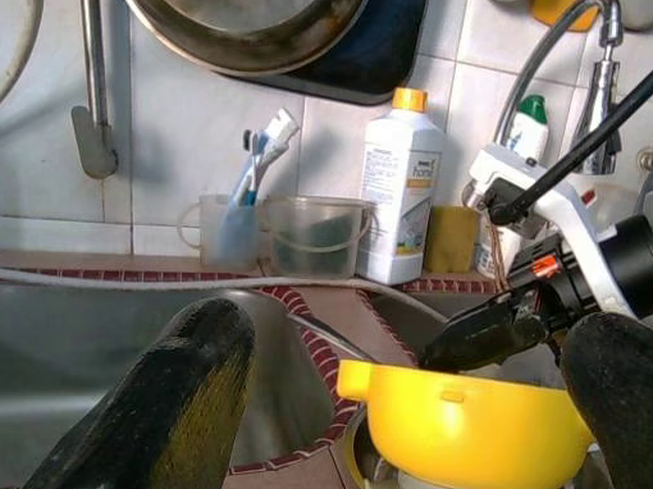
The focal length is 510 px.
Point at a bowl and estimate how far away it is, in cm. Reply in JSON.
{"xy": [461, 433], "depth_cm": 21.3}
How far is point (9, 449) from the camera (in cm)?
50.9
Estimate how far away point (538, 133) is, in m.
0.682
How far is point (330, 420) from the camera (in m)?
0.370
